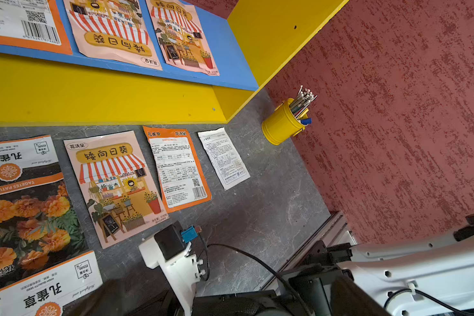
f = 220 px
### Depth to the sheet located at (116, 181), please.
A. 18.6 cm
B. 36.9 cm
B

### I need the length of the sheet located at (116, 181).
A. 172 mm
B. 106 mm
A

